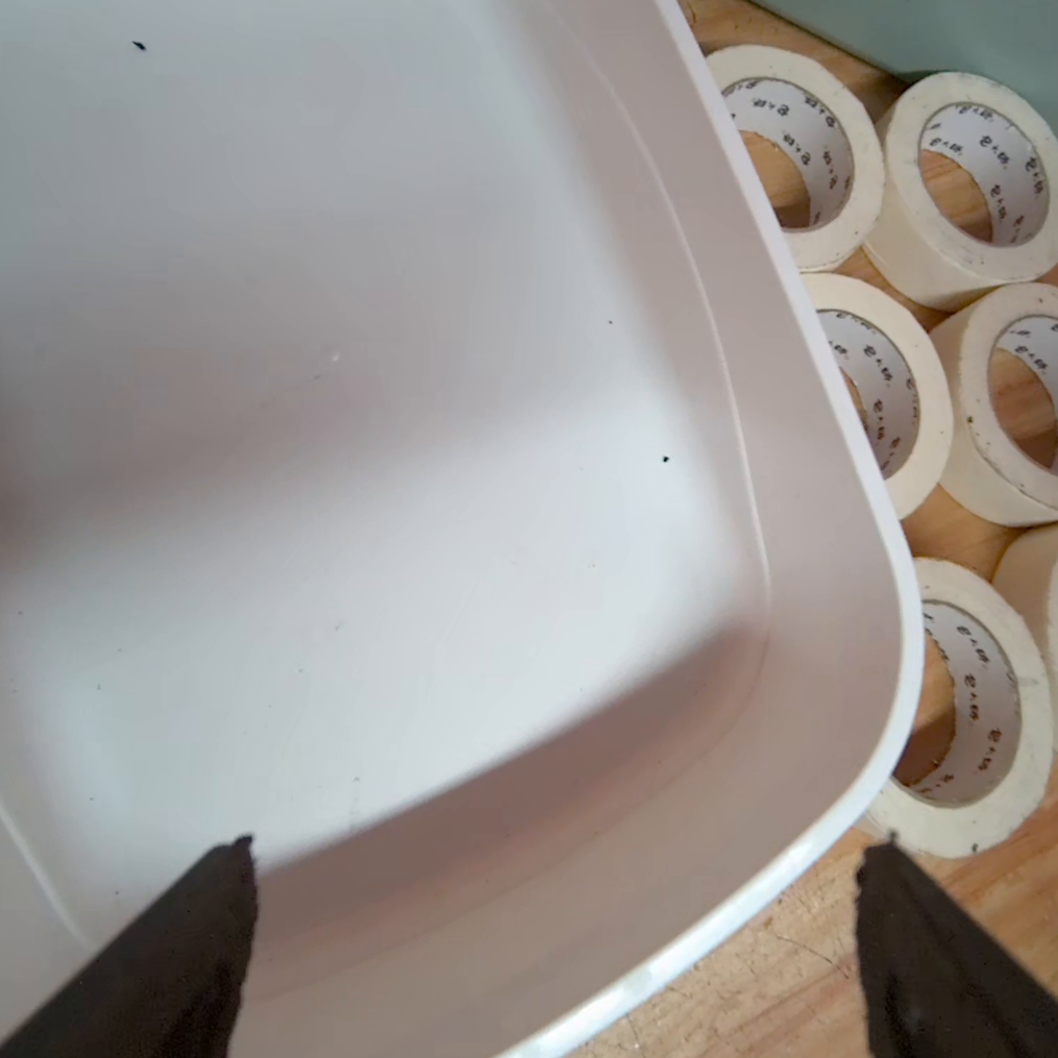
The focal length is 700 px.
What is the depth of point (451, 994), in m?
0.223
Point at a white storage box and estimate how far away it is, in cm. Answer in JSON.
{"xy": [267, 454], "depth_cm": 29.0}
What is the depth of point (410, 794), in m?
0.275
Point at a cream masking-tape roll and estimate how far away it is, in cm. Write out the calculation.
Pixel: (788, 102)
Opposite edges: (768, 48), (858, 247)
Span in pixels = √((858 − 768)² + (247 − 48)²) = 218 px
Real span ≈ 10.5 cm
Depth = focal length × real span ÷ span in pixels = 700 × 10.5 ÷ 218 = 33.7 cm
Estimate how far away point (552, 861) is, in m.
0.271
